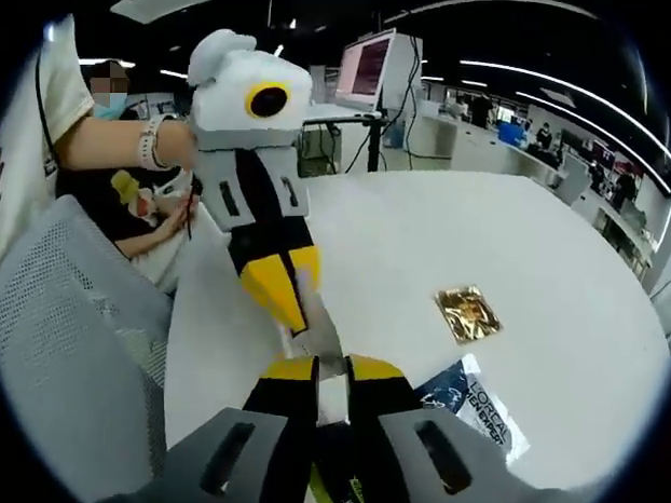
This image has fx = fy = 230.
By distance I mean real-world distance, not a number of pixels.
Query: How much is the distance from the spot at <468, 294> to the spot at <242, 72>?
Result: 27.8 cm.
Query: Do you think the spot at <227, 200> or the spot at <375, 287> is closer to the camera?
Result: The spot at <227, 200>.
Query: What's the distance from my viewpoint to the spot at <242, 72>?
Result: 8.8 cm.
